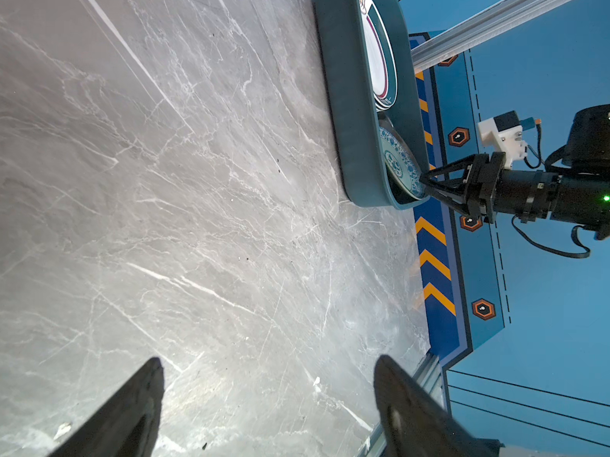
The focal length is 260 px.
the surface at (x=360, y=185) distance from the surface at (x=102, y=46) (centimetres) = 32
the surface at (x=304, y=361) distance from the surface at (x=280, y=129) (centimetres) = 26
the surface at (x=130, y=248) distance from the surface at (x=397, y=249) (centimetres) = 51
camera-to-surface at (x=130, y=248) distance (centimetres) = 16
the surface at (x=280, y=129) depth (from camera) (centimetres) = 31
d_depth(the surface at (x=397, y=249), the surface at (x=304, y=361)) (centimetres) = 27
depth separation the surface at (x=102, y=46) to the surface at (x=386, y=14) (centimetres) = 34
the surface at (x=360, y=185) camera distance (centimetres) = 39
